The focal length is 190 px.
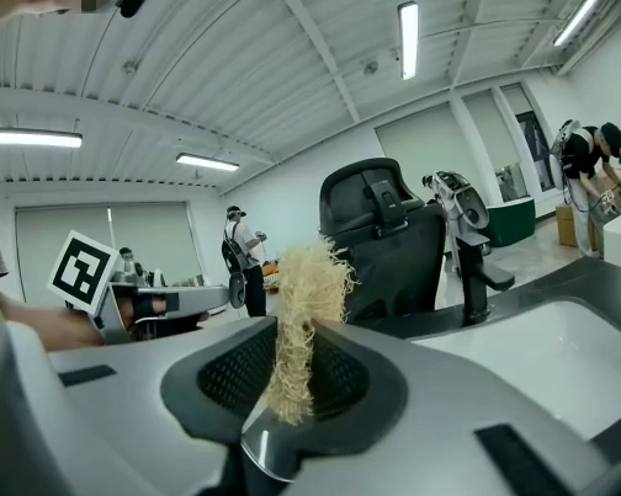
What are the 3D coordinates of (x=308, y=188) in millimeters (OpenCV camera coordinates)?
(-27, -1164, 3543)

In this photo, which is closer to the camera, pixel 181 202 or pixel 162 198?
pixel 162 198

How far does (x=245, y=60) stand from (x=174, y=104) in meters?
0.956

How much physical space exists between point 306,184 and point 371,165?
3.217 m

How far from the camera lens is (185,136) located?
1808mm

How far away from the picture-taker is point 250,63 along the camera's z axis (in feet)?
4.252

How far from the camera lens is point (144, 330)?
0.141 metres

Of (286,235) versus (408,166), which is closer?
(408,166)

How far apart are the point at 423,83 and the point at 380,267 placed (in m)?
3.609

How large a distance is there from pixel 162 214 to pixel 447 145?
5657 mm

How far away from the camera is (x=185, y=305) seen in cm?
15.9

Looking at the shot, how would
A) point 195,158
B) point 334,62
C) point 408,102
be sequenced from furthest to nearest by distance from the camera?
1. point 408,102
2. point 195,158
3. point 334,62

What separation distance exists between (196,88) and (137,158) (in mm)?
1629

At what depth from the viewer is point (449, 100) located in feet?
7.453

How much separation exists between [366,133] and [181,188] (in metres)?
4.017

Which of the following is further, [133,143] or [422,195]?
[422,195]

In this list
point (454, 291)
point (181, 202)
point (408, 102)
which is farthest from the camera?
point (181, 202)

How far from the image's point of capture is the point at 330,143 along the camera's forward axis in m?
3.215

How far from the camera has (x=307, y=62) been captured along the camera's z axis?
1.485 metres

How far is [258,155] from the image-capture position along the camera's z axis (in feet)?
10.151

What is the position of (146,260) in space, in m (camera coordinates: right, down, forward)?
(-3.088, 0.312, 2.781)

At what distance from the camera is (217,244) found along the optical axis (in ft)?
13.549

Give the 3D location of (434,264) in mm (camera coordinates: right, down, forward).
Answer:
(449, 65, 621)
